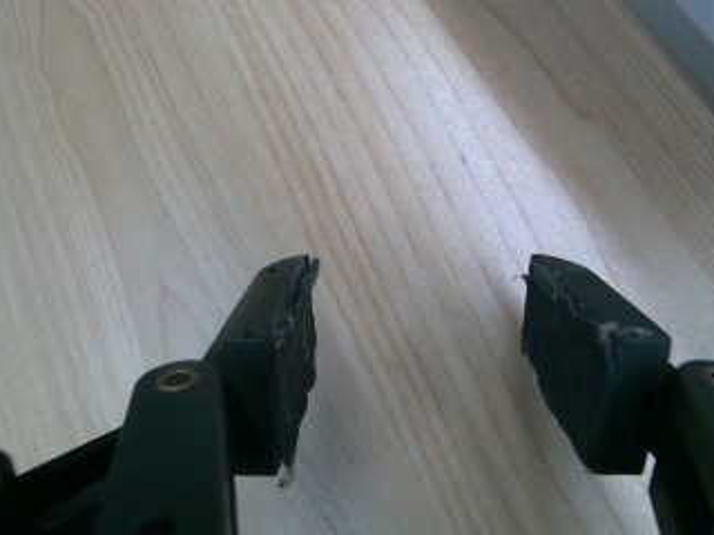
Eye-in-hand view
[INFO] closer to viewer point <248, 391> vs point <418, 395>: Point <248, 391>
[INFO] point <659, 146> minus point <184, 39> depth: -4 cm
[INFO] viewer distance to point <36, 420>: 15 cm
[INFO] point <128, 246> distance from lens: 15 cm
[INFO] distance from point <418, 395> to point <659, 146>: 9 cm
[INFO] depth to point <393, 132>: 14 cm
